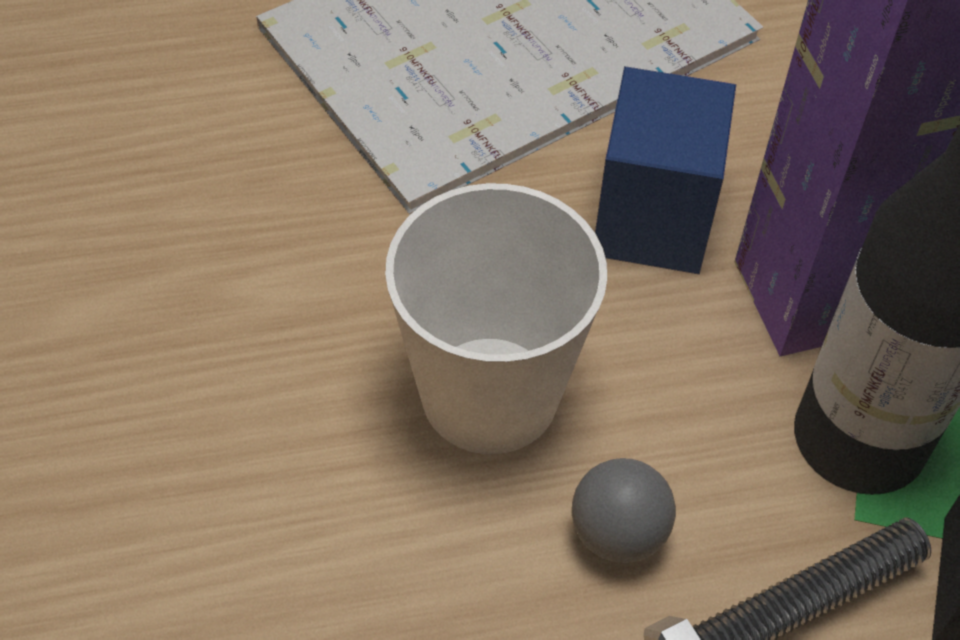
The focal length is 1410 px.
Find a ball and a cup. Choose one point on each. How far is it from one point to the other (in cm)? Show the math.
Ball: at (623, 510), depth ≈ 55.9 cm
Cup: at (494, 301), depth ≈ 63.0 cm
Difference across the image ≈ 9.8 cm
Depth difference = 63.0 − 55.9 = 7.1 cm
Distance = √(difference across the image² + depth difference²) = √(9.8² + 7.1²) = 12.1 cm
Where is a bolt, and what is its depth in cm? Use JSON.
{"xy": [809, 589], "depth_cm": 56.0}
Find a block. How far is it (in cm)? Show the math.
Position in the image: (664, 169)
Edges: (648, 265), (680, 75)
Apparent size = √((680 − 648)² + (265 − 75)²) = 193 px
True size ≈ 9.1 cm
Depth = focal length × true size / apparent size = 1410 × 9.1 / 193 = 66.5 cm
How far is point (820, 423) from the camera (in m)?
0.59
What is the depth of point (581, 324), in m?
0.54
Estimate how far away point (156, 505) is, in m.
0.60
